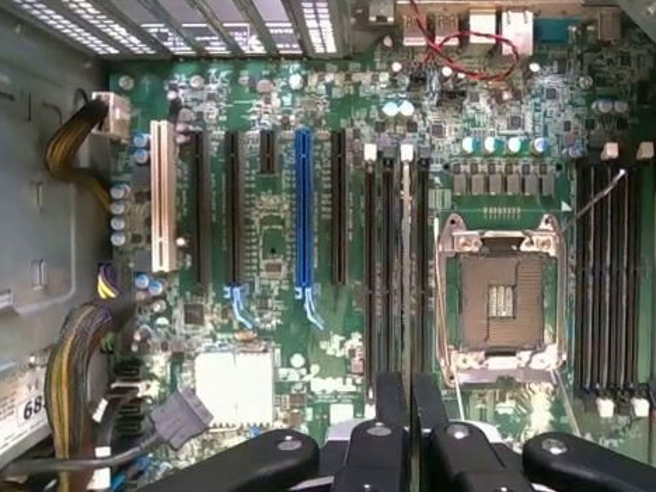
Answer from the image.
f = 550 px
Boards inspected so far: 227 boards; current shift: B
Estimate the distance from the camera to the socket at (502, 303). [centimeters] It's roughly 32.0cm from the lens.
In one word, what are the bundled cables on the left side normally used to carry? Electricity
How big is the depth gap between the point at (234, 267) and the point at (388, 459) (centimeters)? That's about 22.5cm.
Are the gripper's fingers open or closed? The fingers are closed, or very nearly so, with just a narrow gap between them.
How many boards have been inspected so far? So far, 227 boards have been inspected.
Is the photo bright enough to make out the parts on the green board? Yes, the board is brightly lit, though fine details look a little soft.
The point at (97, 143) and the point at (51, 467): which is further from the camera? The point at (97, 143).
Quick check: how far is the point at (388, 459) from the socket at (502, 303) (centimeters)? Straight line: 24.1cm.
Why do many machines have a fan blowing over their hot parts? The moving air carries heat away so the parts don't overheat.
